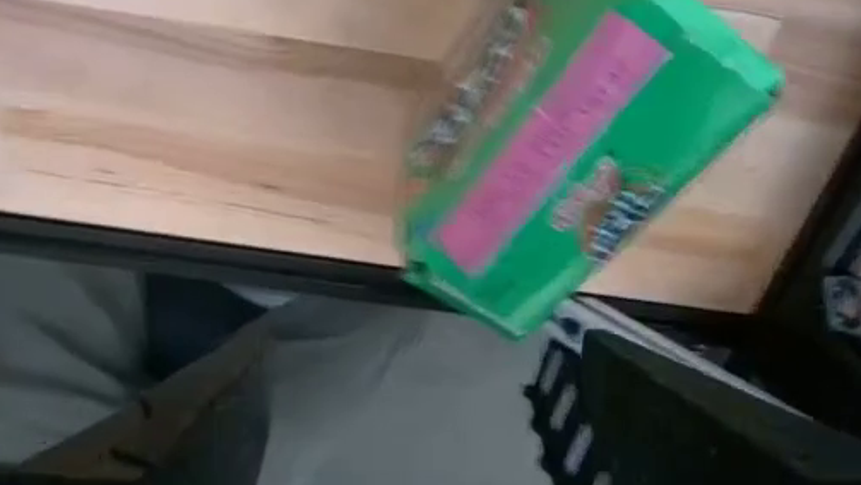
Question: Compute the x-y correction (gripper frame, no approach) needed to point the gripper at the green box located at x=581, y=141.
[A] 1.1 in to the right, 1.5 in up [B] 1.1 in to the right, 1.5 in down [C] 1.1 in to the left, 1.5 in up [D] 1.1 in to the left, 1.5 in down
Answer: A

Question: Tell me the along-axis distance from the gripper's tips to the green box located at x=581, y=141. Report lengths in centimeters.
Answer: 1.8 cm

